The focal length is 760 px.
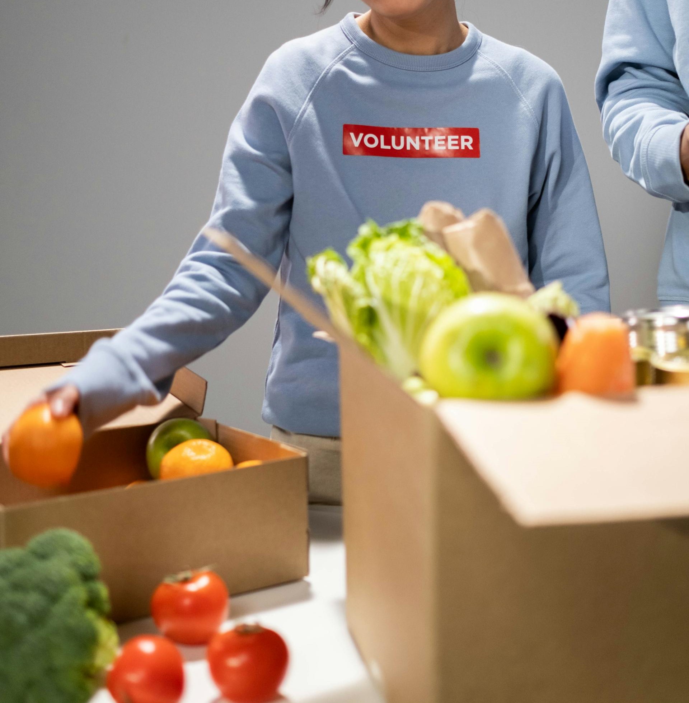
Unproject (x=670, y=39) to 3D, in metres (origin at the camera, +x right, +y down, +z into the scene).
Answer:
(0.59, -0.56, 1.36)

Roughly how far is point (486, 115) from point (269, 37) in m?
1.89

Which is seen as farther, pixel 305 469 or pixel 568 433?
pixel 305 469

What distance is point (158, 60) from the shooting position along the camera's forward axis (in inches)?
111

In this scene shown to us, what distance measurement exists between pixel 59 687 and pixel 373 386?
346 millimetres

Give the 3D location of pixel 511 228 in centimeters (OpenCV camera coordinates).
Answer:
(28, -21, 127)

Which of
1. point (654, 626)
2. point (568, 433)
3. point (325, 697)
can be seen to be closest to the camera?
point (568, 433)

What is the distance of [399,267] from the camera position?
24.3 inches

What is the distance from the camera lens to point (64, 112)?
9.14 ft

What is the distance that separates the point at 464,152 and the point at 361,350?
757mm

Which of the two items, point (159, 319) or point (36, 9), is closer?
point (159, 319)

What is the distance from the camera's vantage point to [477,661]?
0.54 metres

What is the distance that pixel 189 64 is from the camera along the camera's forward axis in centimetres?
285

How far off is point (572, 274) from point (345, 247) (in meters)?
0.37

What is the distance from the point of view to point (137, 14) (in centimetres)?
279

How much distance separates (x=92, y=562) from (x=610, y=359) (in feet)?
1.49

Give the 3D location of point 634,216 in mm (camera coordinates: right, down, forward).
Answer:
(1279, -597, 3346)

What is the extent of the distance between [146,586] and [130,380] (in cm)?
22

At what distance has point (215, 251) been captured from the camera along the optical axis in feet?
3.31

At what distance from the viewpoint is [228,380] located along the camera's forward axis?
3.02 metres

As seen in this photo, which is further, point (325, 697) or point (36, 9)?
point (36, 9)

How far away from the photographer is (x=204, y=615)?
741mm

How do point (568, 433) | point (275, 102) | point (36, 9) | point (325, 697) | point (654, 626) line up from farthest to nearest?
point (36, 9) → point (275, 102) → point (325, 697) → point (654, 626) → point (568, 433)
